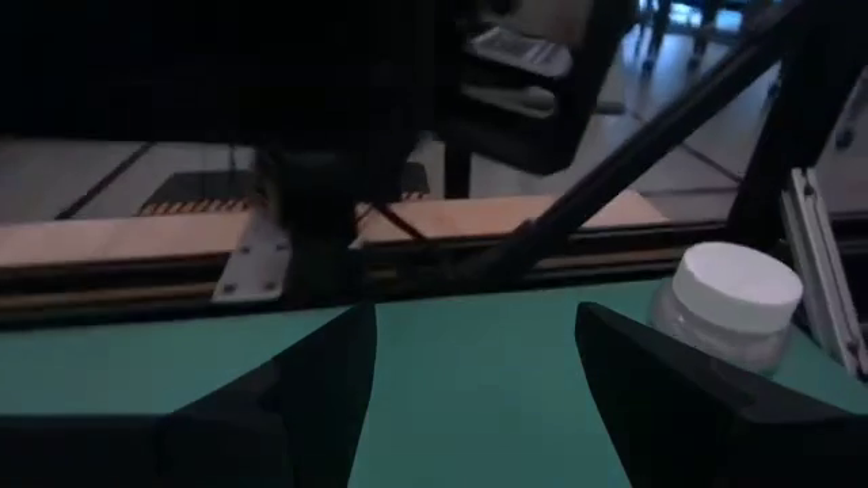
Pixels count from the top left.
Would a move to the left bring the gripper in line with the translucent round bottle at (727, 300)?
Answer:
no
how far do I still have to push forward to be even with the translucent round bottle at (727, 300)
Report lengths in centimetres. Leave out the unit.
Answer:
8.0
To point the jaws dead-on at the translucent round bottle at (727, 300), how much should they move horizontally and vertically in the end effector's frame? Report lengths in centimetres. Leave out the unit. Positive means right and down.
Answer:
(12.0, 3.3)
